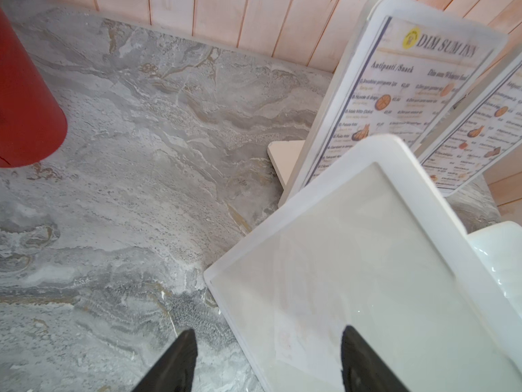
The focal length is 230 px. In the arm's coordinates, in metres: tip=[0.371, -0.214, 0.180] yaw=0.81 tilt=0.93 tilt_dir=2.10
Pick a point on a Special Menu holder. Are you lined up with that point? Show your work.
Special Menu holder: pixel (417, 54)
Spot straight below the gripper: (214, 324)
Gap right in the picture: about 0.117 m
Gap up in the picture: about 0.185 m
Picture right, in the arm's axes = (cos(yaw), sin(yaw)) = (cos(0.81), sin(0.81)) = (0.689, 0.724)
Picture up, in the arm's axes = (-sin(yaw), cos(yaw)) = (-0.724, 0.689)
Move = gap right * picture right + gap up * picture up = 0.117 * (0.689, 0.724) + 0.185 * (-0.724, 0.689) = (-0.053, 0.212) m
Goal = tip + move = (0.371, -0.214) + (-0.053, 0.212) = (0.318, -0.002) m
Length of the move = sqrt((-0.053)^2 + 0.212^2) = 0.219 m
Lined up (within 0.02 m)? 0.219 >= 0.02, so no
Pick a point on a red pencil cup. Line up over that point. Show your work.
Red pencil cup: pixel (6, 115)
Spot straight below the gripper: (214, 324)
Gap right in the picture: about -0.185 m
Gap up in the picture: about 0.147 m
Picture right, in the arm's axes = (cos(yaw), sin(yaw)) = (cos(0.81), sin(0.81)) = (0.689, 0.724)
Picture up, in the arm's axes = (-sin(yaw), cos(yaw)) = (-0.724, 0.689)
Move = gap right * picture right + gap up * picture up = -0.185 * (0.689, 0.724) + 0.147 * (-0.724, 0.689) = (-0.234, -0.033) m
Goal = tip + move = (0.371, -0.214) + (-0.234, -0.033) = (0.137, -0.247) m
Length of the move = sqrt((-0.234)^2 + (-0.033)^2) = 0.236 m
Lined up before moving (within 0.02 m)? 0.236 >= 0.02, so no
